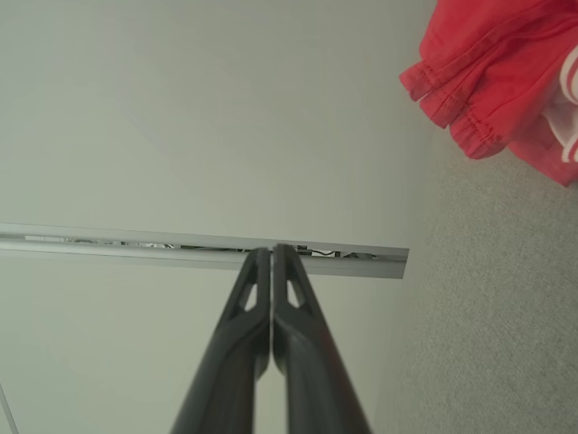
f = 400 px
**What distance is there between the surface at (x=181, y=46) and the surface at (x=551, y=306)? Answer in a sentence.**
distance from the surface at (x=181, y=46) to the surface at (x=551, y=306) is roughly 64.0 centimetres

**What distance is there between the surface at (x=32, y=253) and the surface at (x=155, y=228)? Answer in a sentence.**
distance from the surface at (x=32, y=253) to the surface at (x=155, y=228) is roughly 26.7 centimetres

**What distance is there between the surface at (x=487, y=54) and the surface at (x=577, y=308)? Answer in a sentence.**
distance from the surface at (x=487, y=54) to the surface at (x=577, y=308) is roughly 14.1 centimetres

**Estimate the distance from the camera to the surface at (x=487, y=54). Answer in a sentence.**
Measured from the camera, the surface at (x=487, y=54) is 21.9 centimetres away.

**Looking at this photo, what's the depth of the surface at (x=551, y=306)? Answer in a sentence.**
The surface at (x=551, y=306) sits 22.2 centimetres from the camera.

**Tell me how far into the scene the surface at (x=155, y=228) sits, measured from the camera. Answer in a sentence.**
Measured from the camera, the surface at (x=155, y=228) is 79.0 centimetres away.

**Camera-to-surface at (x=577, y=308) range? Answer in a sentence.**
Seen from the camera, the surface at (x=577, y=308) lies at a depth of 20.4 centimetres.

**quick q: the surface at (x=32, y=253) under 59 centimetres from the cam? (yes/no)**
No.

